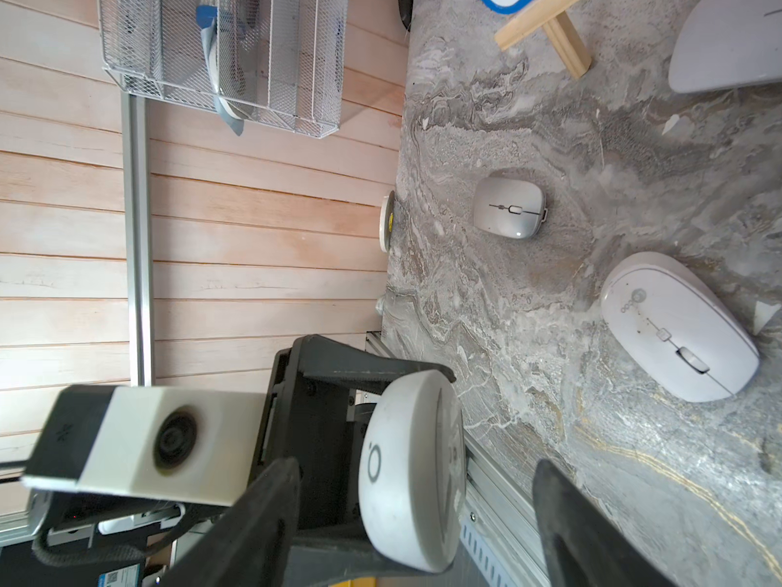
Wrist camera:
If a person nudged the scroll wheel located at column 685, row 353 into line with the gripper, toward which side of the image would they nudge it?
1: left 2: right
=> 1
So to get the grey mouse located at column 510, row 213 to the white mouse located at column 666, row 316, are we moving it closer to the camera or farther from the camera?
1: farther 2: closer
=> 2
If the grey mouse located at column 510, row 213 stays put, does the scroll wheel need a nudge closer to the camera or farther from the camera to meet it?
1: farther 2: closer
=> 1
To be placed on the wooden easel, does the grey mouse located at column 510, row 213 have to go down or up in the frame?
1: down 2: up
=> 2
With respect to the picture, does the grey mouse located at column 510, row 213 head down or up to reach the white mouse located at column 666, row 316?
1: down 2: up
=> 1
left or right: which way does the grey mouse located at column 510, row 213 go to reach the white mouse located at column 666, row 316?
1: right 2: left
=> 1
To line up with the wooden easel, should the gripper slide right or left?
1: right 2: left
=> 1
